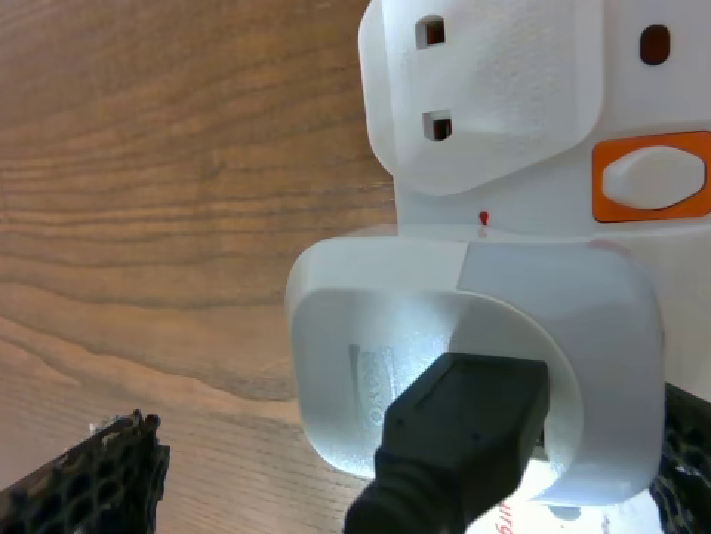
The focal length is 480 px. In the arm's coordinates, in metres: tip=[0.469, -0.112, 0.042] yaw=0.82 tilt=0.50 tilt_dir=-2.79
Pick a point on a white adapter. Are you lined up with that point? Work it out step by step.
White adapter: pixel (548, 103)
Going straight down, the gripper lands at: (376, 441)
Offset right in the picture ≈ 0.025 m
Offset up in the picture ≈ 0.066 m
Picture right, in the arm's axes = (cos(yaw), sin(yaw)) = (cos(0.82), sin(0.82)) = (0.682, 0.731)
Picture up, in the arm's axes = (-sin(yaw), cos(yaw)) = (-0.731, 0.682)
Move = offset right × picture right + offset up × picture up = 0.025 × (0.682, 0.731) + 0.066 × (-0.731, 0.682) = (-0.031, 0.063) m
New position = tip + move = (0.469, -0.112) + (-0.031, 0.063) = (0.438, -0.049) m
Length of the move = √((-0.031)² + 0.063²) = 0.070 m
Lined up (within 0.02 m)? 0.070 ≥ 0.02, so no
